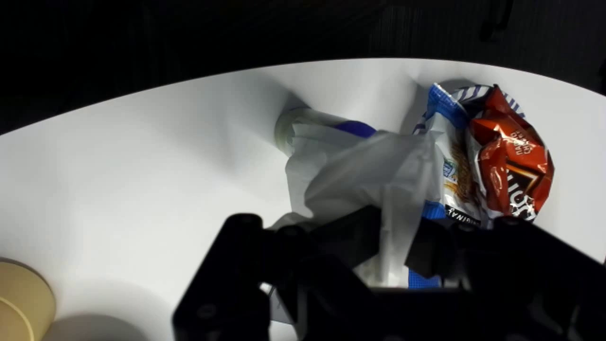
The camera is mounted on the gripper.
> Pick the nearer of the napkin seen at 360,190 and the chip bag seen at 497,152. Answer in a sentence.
The napkin seen at 360,190 and the chip bag seen at 497,152 differ in depth, and the closer of them is the napkin.
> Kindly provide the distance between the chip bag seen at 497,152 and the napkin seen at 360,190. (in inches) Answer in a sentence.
Taking depth into account, the chip bag seen at 497,152 and the napkin seen at 360,190 are 7.3 inches apart.
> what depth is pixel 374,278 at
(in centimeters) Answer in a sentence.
From the viewpoint of this photo, pixel 374,278 is 15.1 centimeters away.
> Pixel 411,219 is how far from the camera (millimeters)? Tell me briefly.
From the lens, pixel 411,219 is about 144 millimeters away.
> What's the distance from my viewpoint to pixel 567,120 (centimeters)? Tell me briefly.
The camera sees pixel 567,120 at a depth of 43.5 centimeters.
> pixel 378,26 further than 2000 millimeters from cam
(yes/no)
no
